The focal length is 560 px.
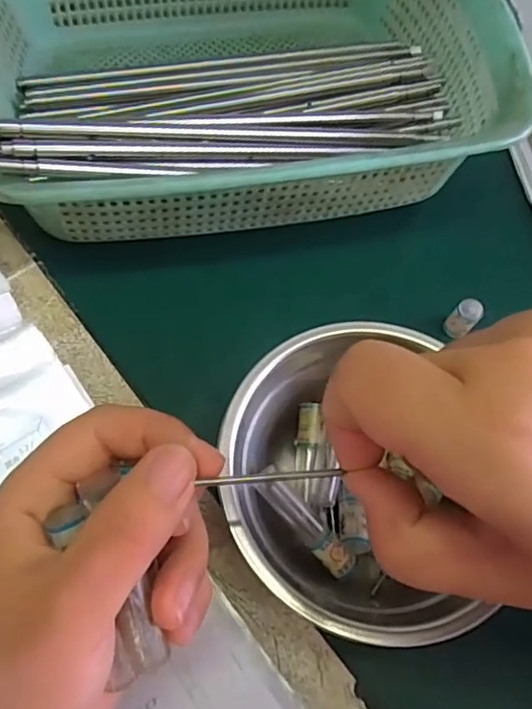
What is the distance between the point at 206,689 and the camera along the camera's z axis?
0.694 ft

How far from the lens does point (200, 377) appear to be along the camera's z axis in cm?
30.2

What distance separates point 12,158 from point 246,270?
146mm

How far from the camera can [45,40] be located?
36.3 centimetres

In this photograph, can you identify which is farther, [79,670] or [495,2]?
[495,2]

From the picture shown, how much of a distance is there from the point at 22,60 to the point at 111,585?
0.344 metres

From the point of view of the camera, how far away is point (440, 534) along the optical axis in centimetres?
15.2

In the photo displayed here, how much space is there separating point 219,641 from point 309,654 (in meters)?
0.050

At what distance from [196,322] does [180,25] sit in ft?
0.760

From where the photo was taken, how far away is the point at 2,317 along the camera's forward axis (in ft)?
0.931

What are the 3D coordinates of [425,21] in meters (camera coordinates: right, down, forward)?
(0.102, -0.214, 0.368)

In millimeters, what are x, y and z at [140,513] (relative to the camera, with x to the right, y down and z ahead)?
(-34, 43, 151)

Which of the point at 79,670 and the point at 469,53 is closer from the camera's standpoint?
the point at 79,670

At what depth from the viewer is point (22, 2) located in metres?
0.342

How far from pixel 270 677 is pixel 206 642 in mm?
28

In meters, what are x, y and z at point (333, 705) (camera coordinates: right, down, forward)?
(0.028, 0.147, 0.238)

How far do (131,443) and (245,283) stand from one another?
18.3cm

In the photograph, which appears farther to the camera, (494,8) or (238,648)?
(494,8)

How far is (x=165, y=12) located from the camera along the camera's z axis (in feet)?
1.280

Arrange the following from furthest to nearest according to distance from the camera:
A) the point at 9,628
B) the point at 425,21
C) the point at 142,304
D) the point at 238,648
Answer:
the point at 425,21, the point at 142,304, the point at 238,648, the point at 9,628

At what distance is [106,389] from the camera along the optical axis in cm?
28.5

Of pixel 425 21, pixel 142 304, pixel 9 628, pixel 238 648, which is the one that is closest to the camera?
pixel 9 628

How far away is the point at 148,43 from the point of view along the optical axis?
1.293 ft
